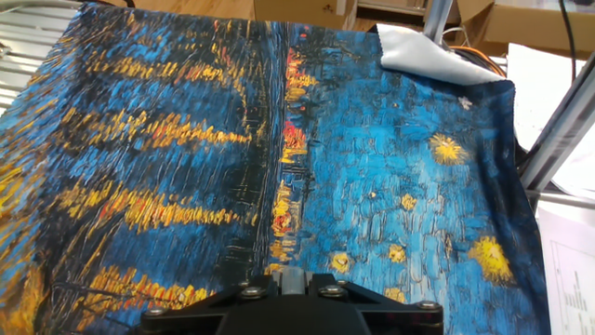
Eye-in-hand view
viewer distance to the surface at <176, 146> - 63.9 centimeters
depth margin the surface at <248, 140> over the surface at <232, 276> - 13.3 centimeters
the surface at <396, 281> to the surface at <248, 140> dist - 29.9 centimeters
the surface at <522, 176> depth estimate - 54.9 centimeters
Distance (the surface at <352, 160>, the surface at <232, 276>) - 24.1 centimeters
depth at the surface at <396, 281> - 51.1 centimeters
